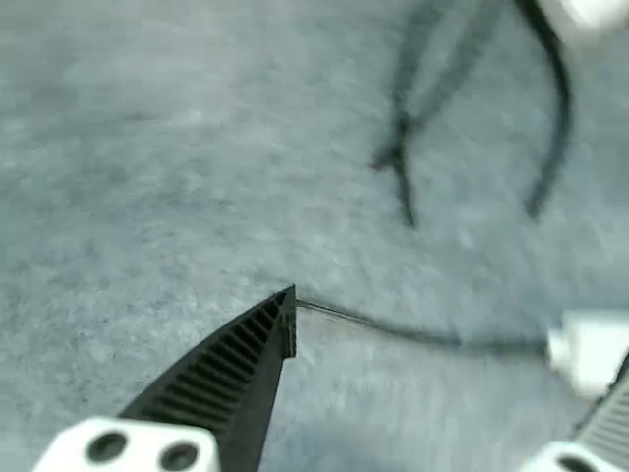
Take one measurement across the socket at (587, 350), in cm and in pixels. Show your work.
True span: about 4.1 cm
Edge pixels: (587, 309), (587, 398)
Span in pixels = 398 - 309 = 89 px
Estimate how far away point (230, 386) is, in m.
0.093
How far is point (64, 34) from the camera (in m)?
0.217
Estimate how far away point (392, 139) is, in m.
0.199
